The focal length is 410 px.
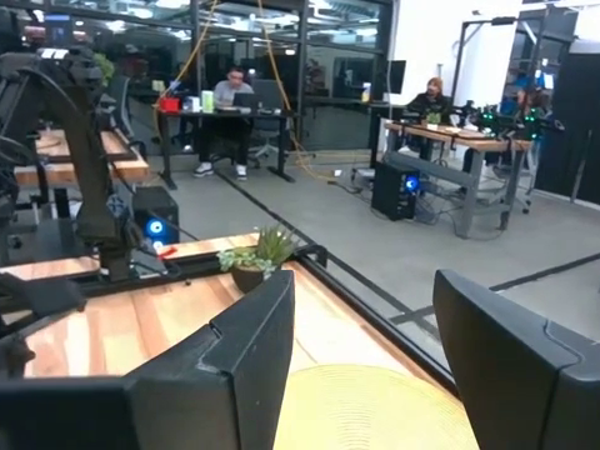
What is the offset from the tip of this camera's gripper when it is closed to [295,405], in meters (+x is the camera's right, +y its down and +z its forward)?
(-0.025, 0.216, 0.420)

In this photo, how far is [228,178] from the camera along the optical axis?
185.26 inches

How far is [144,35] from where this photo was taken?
14.664 feet

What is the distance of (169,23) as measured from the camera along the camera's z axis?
14.719 ft

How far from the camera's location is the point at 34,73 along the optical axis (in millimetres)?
511

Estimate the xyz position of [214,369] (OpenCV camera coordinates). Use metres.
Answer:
(-0.012, 0.021, 0.060)

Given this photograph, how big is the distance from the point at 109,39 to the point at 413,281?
4004 millimetres

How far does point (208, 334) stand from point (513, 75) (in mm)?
4989

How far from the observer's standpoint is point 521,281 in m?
2.656

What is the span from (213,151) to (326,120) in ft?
5.187

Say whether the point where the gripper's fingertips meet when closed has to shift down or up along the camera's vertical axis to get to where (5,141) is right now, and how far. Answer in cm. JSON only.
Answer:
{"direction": "up", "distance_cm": 10.8}

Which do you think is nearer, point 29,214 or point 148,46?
point 29,214

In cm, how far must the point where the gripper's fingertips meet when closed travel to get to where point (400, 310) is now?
227.3

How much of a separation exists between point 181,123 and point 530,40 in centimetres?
388.4

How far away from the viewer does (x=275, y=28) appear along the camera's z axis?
482.5 cm

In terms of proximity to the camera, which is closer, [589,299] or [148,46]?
[589,299]

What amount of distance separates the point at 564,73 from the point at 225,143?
3976mm

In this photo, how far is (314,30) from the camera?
5.012m

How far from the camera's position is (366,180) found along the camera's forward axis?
15.014 ft

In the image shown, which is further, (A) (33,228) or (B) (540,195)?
(B) (540,195)

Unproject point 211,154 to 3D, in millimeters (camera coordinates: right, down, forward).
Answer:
(-988, -801, 4707)

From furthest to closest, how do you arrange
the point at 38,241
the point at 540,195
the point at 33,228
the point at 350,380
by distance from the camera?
the point at 540,195
the point at 33,228
the point at 38,241
the point at 350,380

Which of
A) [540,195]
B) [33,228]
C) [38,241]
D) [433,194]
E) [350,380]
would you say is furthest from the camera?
[540,195]

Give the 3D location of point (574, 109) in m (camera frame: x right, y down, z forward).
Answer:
(3.138, -1.324, 4.370)

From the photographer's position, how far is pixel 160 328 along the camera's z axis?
2.213 feet

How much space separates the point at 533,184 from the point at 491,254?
2.314m

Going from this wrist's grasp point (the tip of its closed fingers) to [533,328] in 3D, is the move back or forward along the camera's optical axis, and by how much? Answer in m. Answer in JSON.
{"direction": "back", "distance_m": 0.039}
